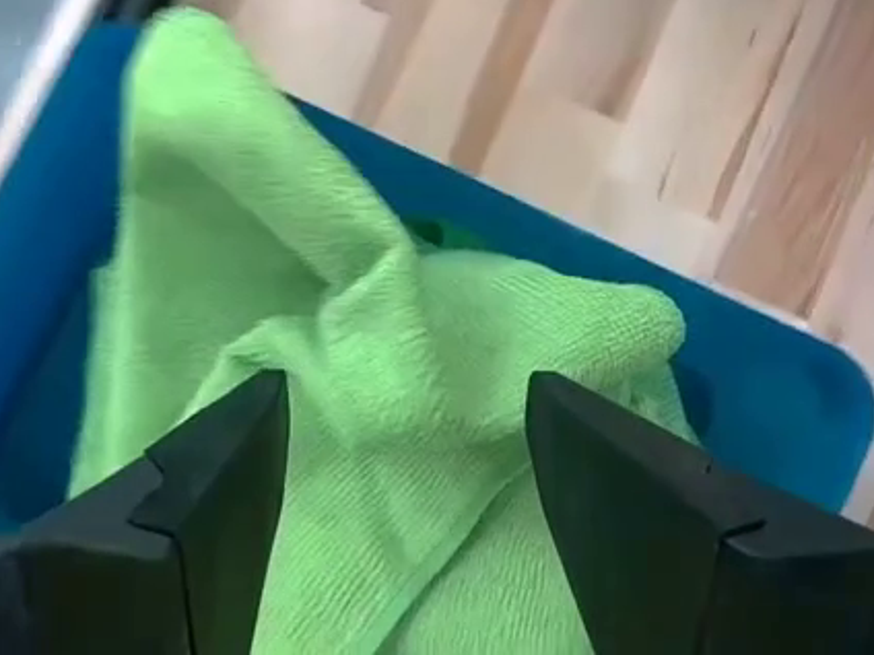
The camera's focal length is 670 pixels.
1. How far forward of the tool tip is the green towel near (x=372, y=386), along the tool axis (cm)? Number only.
2.9
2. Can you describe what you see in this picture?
A crumpled light green cloth lies in a blue container on a wooden surface, with my dark gripper fingers reaching in from the bottom.
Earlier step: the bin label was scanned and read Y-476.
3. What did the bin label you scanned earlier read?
The bin label read Y-476.
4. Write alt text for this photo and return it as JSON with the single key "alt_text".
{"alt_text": "Crumpled light green cloth in a blue container on a wooden surface, seen between dark gripper fingers"}
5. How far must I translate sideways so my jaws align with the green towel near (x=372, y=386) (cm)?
left: 0.7
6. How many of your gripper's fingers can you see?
Two fingers
